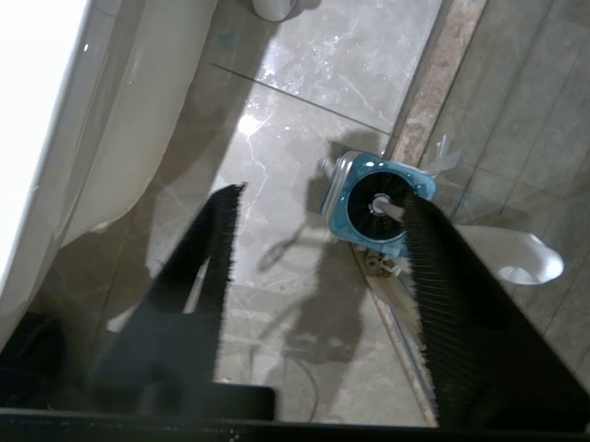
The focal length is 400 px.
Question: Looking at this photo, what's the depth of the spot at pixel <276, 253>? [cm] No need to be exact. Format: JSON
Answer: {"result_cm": 65}

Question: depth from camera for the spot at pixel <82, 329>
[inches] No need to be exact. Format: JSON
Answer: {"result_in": 26}

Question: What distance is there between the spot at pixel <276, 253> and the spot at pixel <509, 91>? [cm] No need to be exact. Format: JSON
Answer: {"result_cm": 42}

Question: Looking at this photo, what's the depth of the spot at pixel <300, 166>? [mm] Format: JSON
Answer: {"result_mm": 617}

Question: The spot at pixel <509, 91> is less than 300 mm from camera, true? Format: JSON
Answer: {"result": false}

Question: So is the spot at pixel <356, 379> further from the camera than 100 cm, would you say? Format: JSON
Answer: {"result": false}

